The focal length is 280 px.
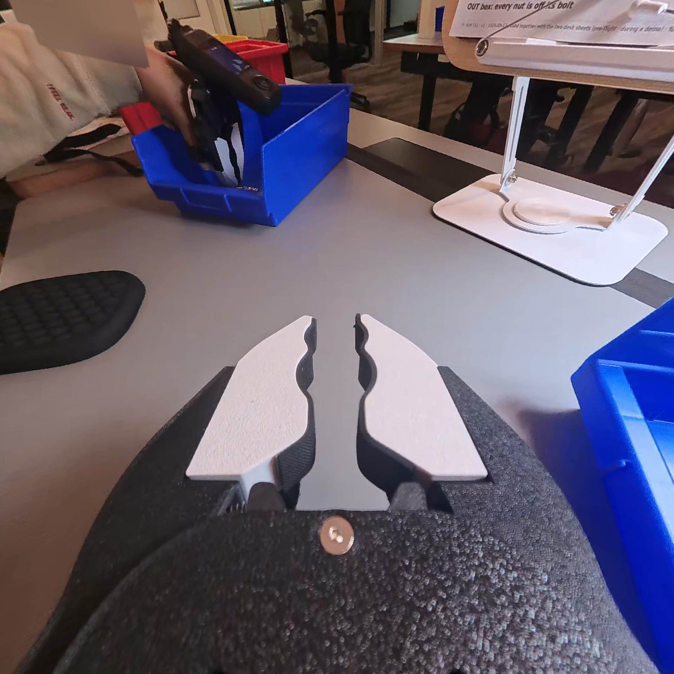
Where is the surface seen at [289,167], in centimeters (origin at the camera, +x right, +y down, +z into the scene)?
(-6.3, -22.6, 37.6)

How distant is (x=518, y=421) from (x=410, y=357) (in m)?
0.159

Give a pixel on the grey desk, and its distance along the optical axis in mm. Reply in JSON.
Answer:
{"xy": [328, 262], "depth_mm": 341}

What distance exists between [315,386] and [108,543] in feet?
0.613

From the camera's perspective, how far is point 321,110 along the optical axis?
0.401 metres

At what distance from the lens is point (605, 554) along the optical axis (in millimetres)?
156

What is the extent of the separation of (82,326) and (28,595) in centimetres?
20.7

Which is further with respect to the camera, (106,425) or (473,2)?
(473,2)

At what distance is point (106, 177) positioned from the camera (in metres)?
0.574

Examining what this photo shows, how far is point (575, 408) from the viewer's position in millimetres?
208

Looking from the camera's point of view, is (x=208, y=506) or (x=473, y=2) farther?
(x=473, y=2)

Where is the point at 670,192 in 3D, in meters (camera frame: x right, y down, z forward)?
(1.717, -0.744, 1.456)

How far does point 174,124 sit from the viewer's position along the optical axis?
40.3 centimetres

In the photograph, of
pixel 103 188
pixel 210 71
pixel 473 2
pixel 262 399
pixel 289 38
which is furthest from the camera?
pixel 289 38

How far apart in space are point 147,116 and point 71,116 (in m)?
0.358

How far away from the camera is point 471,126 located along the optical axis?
1852 mm

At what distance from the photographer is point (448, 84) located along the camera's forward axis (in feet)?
11.797

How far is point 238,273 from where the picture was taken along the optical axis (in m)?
0.342
